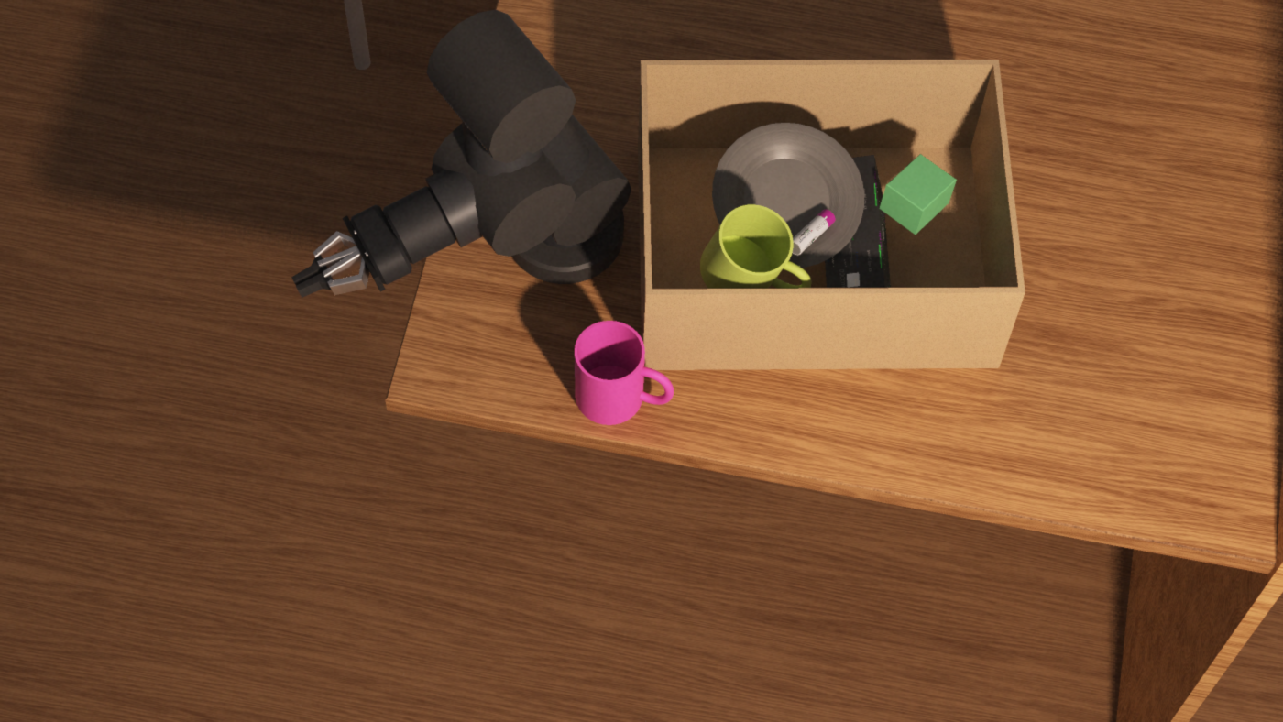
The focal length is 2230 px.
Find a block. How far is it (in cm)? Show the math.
Location: (917, 193)
Edges: (897, 221), (937, 166)
Size in pixels = sqrt((937 - 897)**2 + (221 - 166)**2) = 68 px
Real size ~ 7.6 cm
Depth = focal length * real size / size in pixels = 2230 * 7.6 / 68 = 249.2 cm
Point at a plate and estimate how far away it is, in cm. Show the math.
Location: (793, 183)
Edges: (725, 153), (858, 224)
Size in pixels = sqrt((858 - 725)**2 + (224 - 153)**2) = 151 px
Real size ~ 16.7 cm
Depth = focal length * real size / size in pixels = 2230 * 16.7 / 151 = 246.6 cm
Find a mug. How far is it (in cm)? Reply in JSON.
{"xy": [751, 252], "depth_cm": 243.2}
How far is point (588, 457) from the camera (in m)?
3.408
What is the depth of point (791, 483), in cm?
245.0
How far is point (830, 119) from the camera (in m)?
2.576
